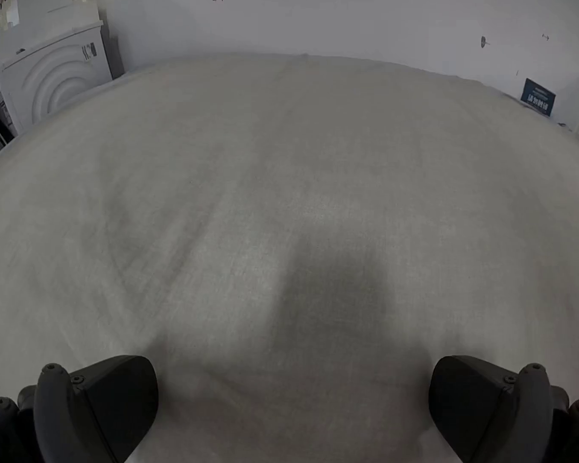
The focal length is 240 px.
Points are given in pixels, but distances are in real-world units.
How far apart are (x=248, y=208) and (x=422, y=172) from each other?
0.412ft

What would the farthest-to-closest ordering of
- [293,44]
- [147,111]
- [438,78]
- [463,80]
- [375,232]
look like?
[293,44]
[463,80]
[438,78]
[147,111]
[375,232]

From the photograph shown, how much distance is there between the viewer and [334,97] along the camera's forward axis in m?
0.263

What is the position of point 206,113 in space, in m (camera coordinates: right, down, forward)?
(-0.092, -0.131, 0.237)

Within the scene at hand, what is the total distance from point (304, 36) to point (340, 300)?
37.23 inches

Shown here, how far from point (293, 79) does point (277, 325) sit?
1.189 ft

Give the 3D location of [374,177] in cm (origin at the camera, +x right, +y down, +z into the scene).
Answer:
(5.6, -3.6, 15.1)

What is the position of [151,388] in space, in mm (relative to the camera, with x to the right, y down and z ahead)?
(-52, 58, 68)

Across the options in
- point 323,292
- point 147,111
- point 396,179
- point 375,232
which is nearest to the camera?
point 323,292

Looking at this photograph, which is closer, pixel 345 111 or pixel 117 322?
pixel 117 322

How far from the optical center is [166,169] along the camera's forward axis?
6.49 inches

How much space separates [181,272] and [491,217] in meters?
0.193

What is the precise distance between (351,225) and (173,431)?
0.125m

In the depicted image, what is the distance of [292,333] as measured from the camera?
0.089 meters

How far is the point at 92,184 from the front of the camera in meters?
0.164

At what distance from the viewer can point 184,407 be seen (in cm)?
6.9

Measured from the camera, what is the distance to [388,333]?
0.086 metres

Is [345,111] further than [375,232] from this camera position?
Yes

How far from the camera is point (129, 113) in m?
0.285

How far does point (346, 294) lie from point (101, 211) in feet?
0.553

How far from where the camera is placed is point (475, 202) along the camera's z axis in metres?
0.137

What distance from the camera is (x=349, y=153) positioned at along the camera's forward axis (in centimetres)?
17.0

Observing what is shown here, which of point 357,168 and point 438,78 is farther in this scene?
point 438,78
